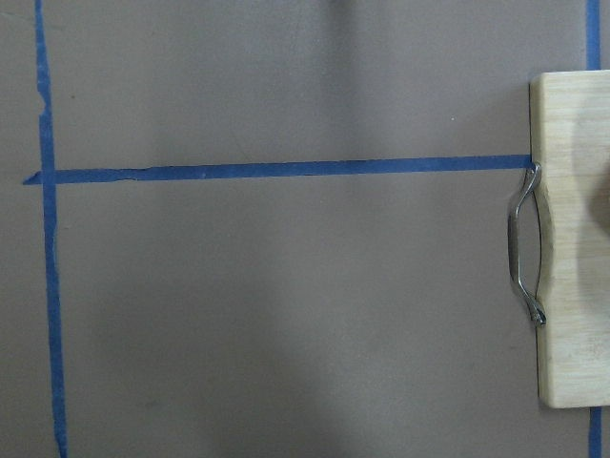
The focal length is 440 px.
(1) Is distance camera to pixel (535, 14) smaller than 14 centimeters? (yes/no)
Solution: no
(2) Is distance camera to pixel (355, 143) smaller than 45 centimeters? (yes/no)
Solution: yes
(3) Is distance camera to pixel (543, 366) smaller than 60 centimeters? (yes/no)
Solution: yes
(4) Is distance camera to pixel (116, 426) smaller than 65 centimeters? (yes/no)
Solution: yes
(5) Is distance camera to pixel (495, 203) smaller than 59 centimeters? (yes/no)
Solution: yes
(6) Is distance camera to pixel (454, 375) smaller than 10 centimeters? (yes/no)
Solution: no
